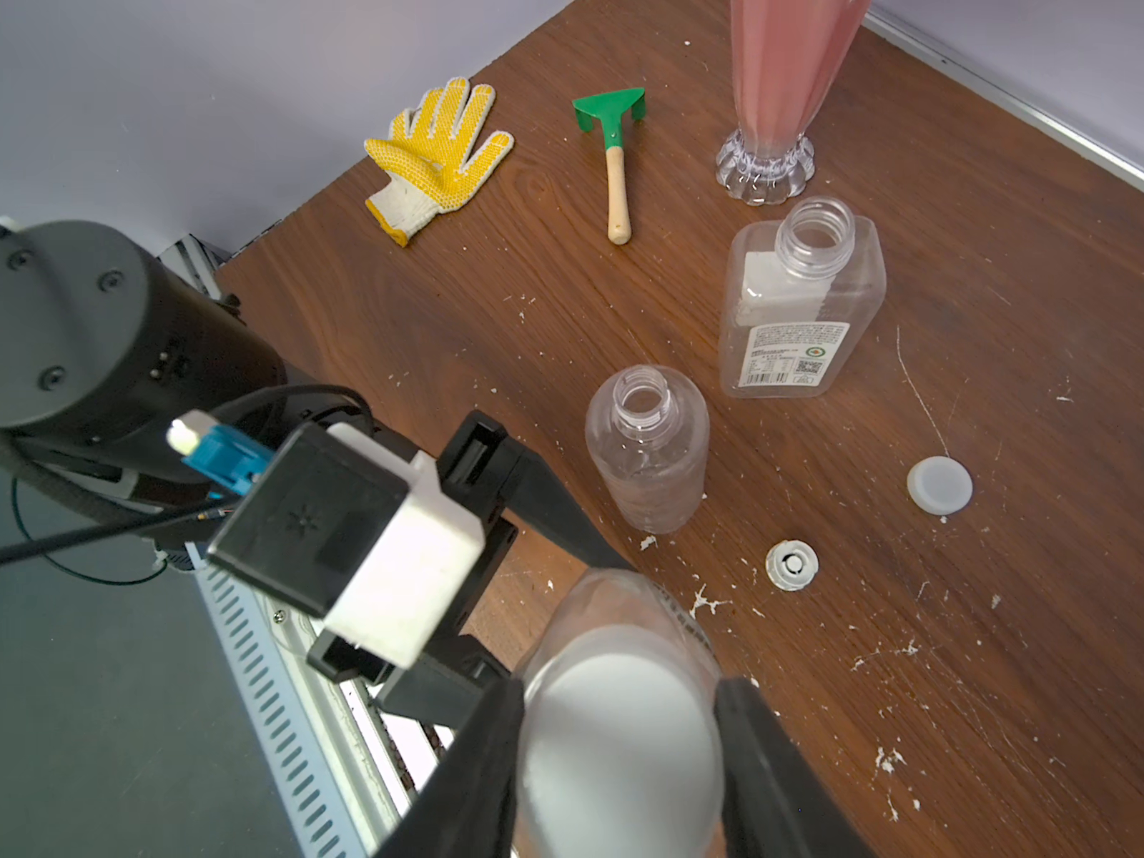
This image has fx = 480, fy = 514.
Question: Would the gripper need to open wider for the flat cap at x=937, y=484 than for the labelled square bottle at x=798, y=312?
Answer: No

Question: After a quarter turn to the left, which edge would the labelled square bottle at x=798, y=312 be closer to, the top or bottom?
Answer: Top

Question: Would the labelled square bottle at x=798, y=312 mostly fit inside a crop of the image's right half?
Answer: Yes

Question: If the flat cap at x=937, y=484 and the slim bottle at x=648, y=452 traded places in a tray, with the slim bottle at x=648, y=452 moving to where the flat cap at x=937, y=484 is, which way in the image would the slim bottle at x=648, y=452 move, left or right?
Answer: Right

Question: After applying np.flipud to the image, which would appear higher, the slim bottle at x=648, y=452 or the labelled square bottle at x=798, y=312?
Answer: The slim bottle

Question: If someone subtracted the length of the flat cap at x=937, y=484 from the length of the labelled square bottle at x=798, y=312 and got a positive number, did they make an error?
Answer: No

